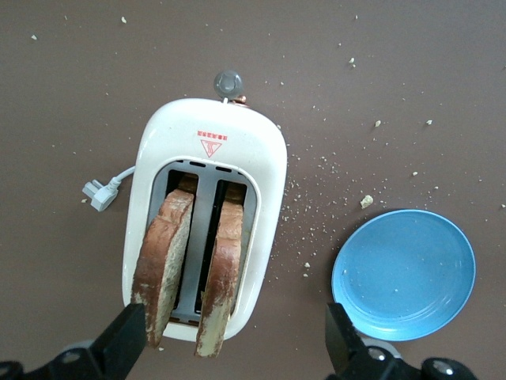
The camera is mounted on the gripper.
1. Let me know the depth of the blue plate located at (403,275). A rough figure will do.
~44cm
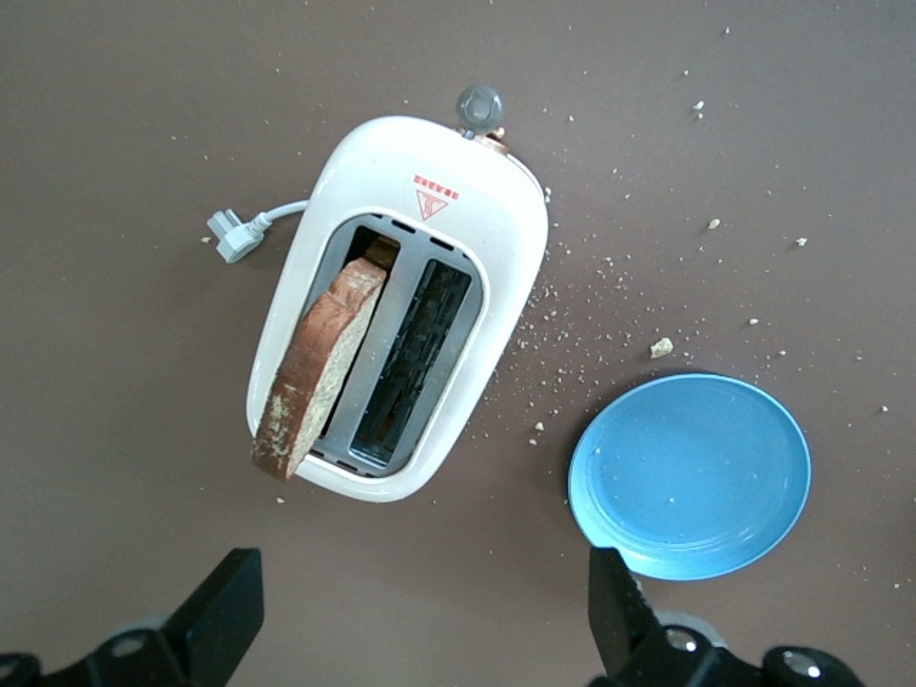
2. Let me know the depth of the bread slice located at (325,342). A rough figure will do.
~24cm
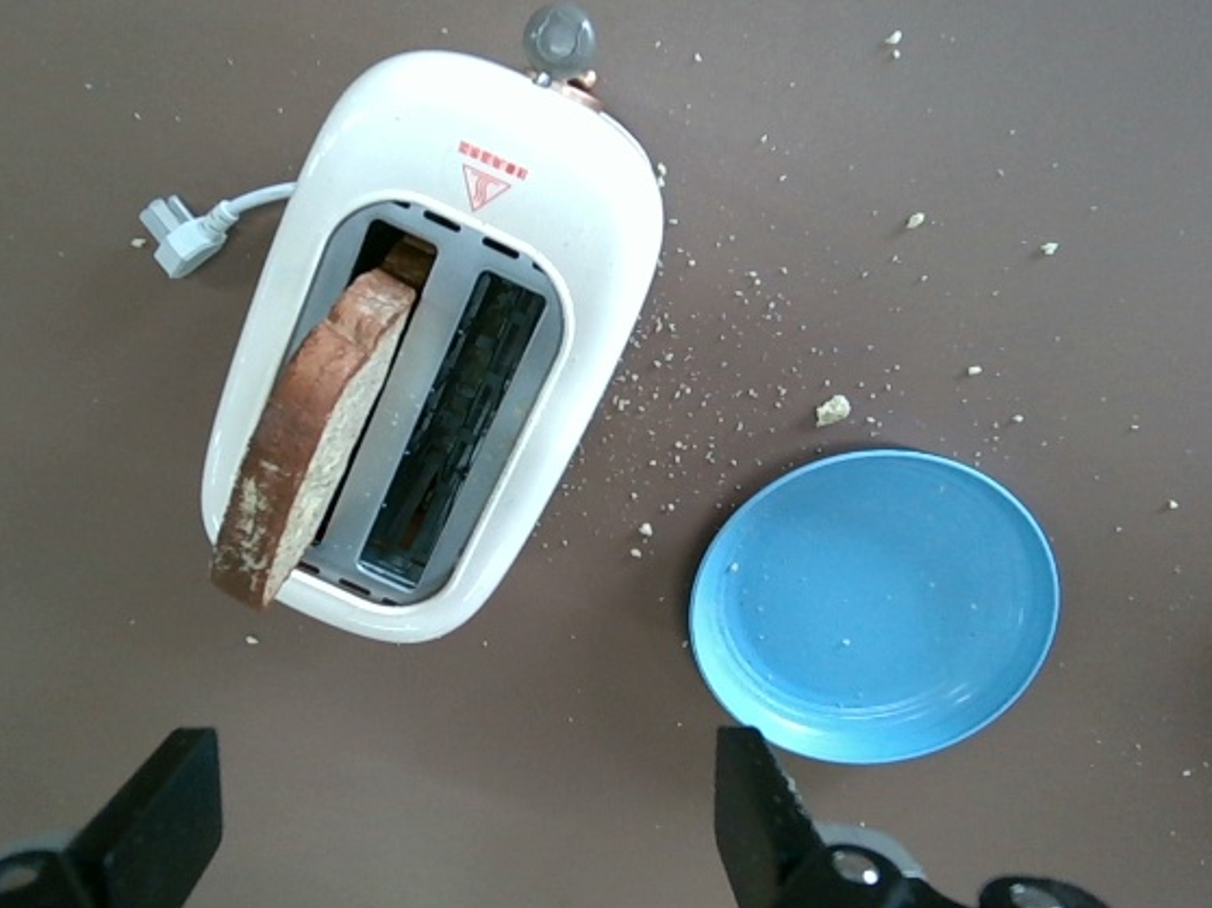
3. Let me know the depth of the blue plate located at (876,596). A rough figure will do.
~48cm
